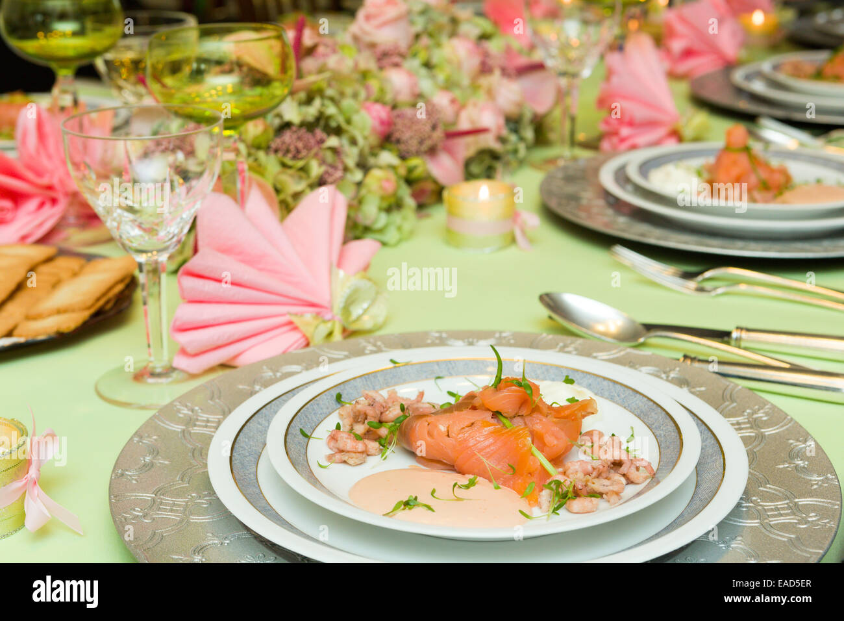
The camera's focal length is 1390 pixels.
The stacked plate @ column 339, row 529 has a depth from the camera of 63.0 centimetres.
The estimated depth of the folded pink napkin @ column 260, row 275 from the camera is 87.2 centimetres.
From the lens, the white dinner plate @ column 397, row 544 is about 62.1 centimetres away.
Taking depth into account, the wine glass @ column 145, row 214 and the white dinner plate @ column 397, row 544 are 26.8 centimetres apart.
